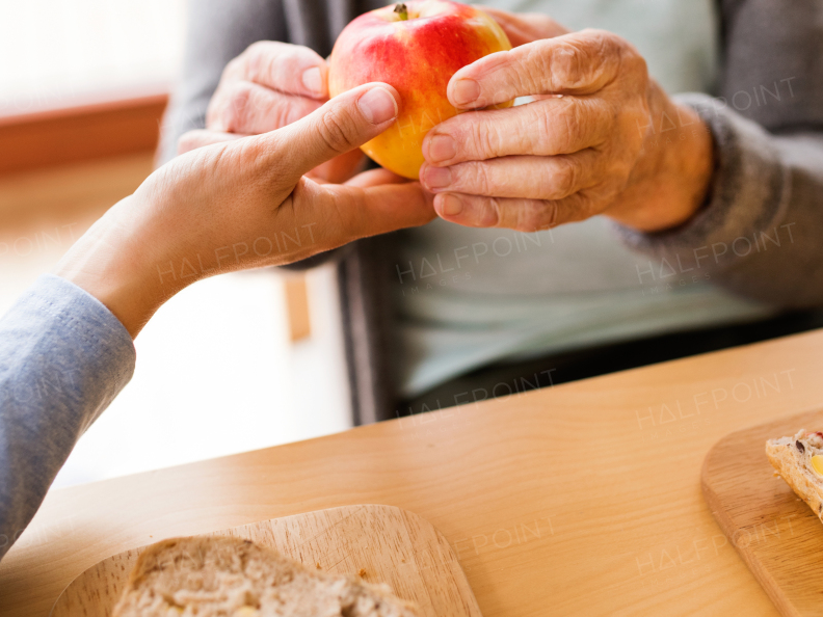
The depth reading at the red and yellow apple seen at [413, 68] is 0.482 m.
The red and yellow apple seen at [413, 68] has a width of 0.081 m.
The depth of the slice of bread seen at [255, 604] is 0.405 m.
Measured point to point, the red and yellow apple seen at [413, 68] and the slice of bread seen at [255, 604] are 0.230 m apart.
